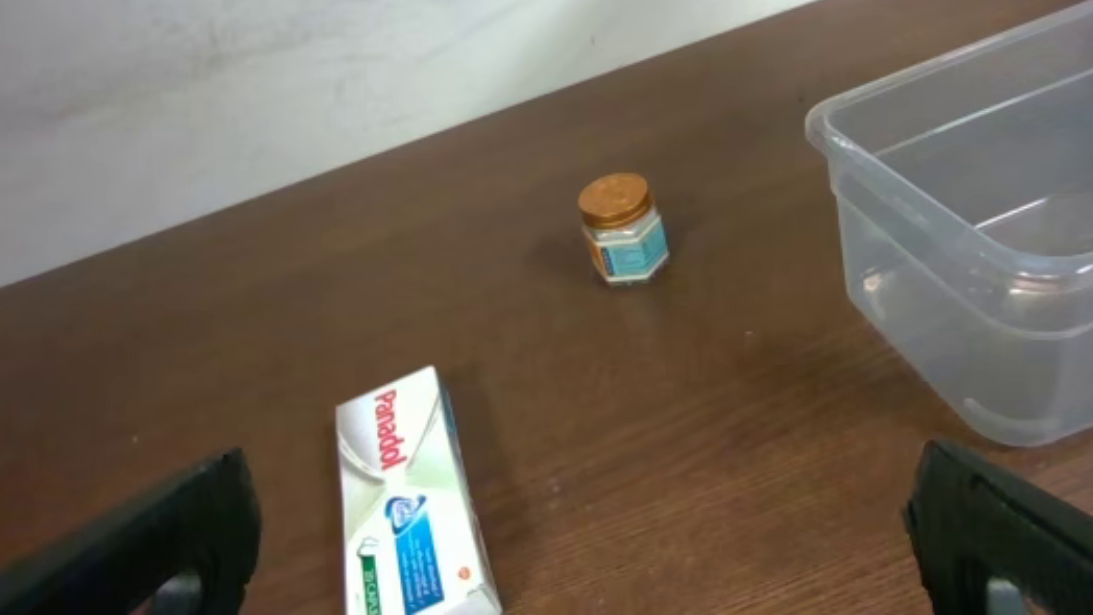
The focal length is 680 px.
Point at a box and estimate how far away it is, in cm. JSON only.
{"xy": [1043, 157], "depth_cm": 32.8}
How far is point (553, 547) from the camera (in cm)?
26.6
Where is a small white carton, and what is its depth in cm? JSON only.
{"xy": [414, 555], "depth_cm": 24.8}
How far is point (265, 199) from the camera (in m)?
0.599
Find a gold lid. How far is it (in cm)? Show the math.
Location: (614, 199)
Edges: (580, 210), (648, 191)
Size in pixels = √((648 − 580)² + (210 − 191)²) = 71 px
Actual size ≈ 3.8 cm
Depth = focal length × actual size ÷ size in pixels = 680 × 3.8 ÷ 71 = 36.4 cm
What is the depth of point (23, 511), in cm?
35.8
